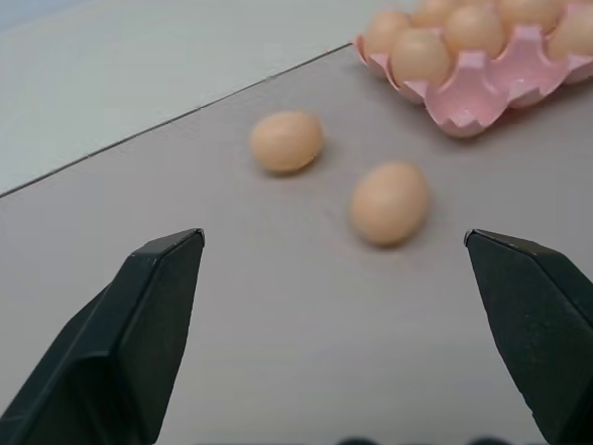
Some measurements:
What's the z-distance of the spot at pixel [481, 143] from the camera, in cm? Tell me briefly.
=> It's 25.7 centimeters away.
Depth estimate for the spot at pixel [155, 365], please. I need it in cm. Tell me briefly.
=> Approximately 6.9 centimeters.
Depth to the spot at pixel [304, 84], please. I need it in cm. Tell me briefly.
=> Maybe 33.4 centimeters.
